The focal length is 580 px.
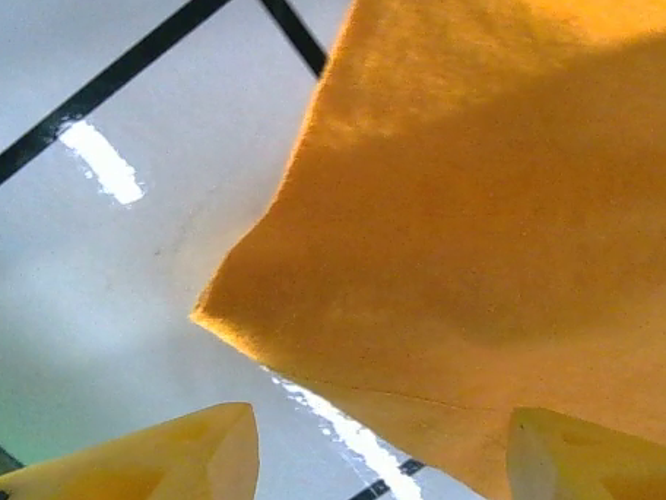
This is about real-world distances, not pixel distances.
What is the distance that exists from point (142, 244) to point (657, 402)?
11.3 centimetres

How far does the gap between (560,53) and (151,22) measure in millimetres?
71

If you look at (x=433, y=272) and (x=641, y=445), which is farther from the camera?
(x=433, y=272)

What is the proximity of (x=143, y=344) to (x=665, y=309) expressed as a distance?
10.5 centimetres

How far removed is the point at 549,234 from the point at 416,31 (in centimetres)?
4.6

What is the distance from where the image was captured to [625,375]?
12.0 centimetres

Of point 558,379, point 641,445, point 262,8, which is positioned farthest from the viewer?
point 558,379

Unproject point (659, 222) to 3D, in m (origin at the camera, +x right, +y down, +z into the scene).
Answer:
(0.065, -0.005, 0.109)

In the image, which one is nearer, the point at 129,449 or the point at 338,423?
the point at 129,449

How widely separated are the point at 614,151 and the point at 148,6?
8.7 centimetres

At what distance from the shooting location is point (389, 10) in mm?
96

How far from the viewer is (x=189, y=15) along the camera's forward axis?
96 mm

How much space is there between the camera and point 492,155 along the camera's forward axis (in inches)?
4.12

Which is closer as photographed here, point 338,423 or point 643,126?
point 643,126

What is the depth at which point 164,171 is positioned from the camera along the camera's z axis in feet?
0.345

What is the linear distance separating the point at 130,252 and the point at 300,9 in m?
0.054

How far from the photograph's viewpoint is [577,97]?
101 millimetres

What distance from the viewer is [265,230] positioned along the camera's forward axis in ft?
0.343

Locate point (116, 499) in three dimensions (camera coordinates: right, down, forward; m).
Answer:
(-0.028, 0.032, 0.077)

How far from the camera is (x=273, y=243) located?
0.344 ft

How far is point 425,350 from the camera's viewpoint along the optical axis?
4.48 inches

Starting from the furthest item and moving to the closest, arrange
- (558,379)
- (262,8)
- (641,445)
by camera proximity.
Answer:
1. (558,379)
2. (262,8)
3. (641,445)

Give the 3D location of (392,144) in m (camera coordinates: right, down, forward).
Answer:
(0.011, -0.019, 0.103)
